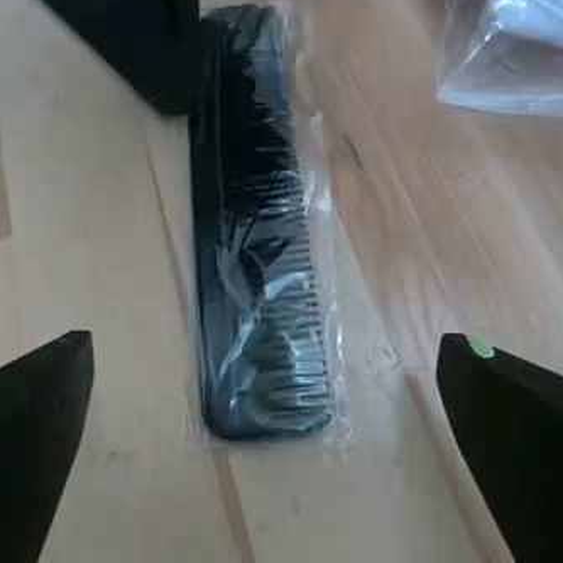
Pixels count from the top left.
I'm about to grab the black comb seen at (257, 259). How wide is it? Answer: 3.0 centimetres
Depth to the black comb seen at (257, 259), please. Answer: 14.0 centimetres
